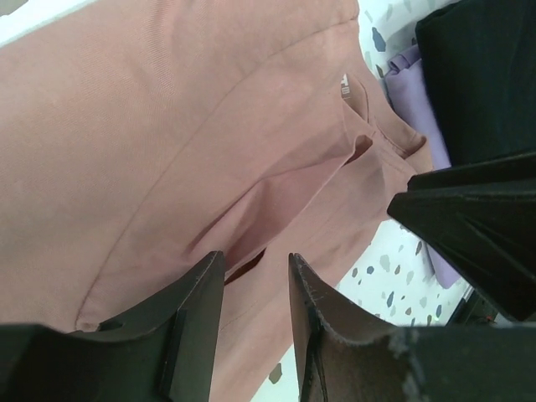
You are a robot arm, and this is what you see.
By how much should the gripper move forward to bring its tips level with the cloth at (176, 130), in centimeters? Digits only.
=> 4.9
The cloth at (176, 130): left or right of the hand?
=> left
